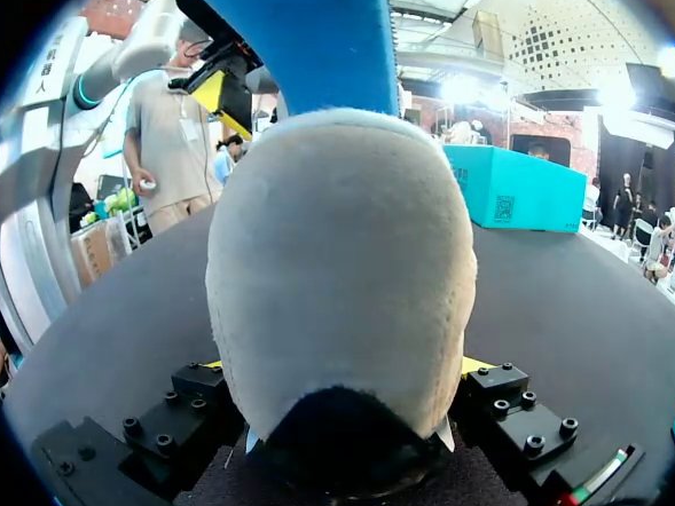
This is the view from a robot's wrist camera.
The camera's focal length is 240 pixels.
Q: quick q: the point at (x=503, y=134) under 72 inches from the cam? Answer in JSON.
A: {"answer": false}
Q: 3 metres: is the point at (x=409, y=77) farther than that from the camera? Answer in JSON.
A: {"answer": true}
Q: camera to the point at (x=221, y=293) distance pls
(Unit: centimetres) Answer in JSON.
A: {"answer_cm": 5.2}
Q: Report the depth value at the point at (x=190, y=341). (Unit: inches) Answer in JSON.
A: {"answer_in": 5.8}
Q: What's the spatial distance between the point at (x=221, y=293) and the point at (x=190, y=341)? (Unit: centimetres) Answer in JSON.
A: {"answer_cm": 13.9}
